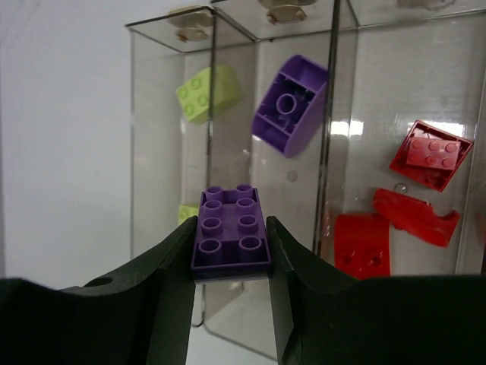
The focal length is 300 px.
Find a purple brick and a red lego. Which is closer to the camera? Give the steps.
Purple brick: at (231, 249), depth ≈ 12.4 cm
Red lego: at (430, 153), depth ≈ 16.4 cm
Compare the depths: 12.4 < 16.4
Closer: purple brick
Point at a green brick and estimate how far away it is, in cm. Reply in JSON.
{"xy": [184, 209], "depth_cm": 27.1}
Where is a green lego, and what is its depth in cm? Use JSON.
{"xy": [193, 94], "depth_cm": 25.5}
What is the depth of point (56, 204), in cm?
41.5
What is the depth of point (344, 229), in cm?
18.7
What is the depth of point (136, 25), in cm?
22.8
